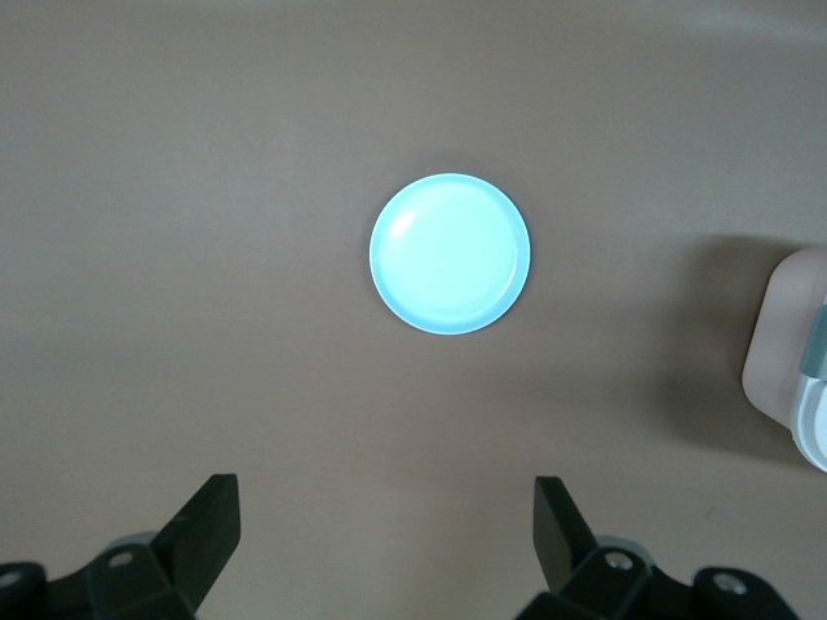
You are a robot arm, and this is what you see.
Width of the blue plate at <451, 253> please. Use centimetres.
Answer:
18.7 centimetres
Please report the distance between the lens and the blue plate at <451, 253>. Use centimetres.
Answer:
59.0 centimetres
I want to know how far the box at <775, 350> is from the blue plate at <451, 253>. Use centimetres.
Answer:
36.0 centimetres
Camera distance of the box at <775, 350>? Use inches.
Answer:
20.5 inches
